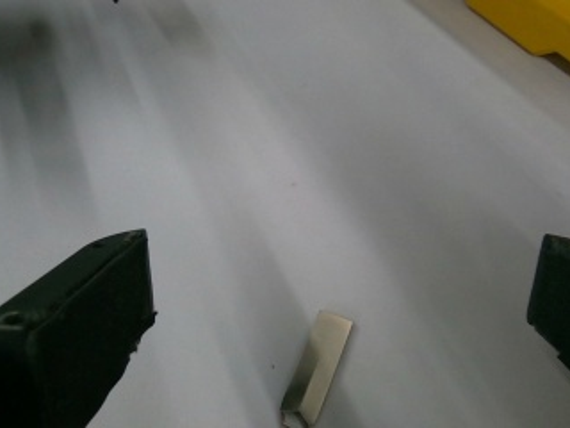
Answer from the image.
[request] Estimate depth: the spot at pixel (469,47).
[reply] 7.5 in
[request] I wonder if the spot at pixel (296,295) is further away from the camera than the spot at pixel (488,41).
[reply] No
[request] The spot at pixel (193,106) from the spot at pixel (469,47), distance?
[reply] 5.7 in
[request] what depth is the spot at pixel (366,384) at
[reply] 4.8 in
